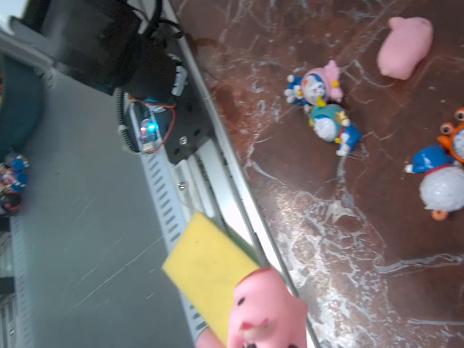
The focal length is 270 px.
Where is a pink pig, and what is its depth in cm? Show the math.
Position in the image: (404, 49)
Edge pixels: (384, 40), (426, 54)
Size in pixels = √((426 − 384)² + (54 − 40)²) = 44 px
Physical size ≈ 3.3 cm
Depth = focal length × physical size / size in pixels = 270 × 3.3 / 44 = 20.2 cm
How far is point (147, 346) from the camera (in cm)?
32.5
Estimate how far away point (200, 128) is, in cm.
32.0
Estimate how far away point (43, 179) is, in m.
0.50
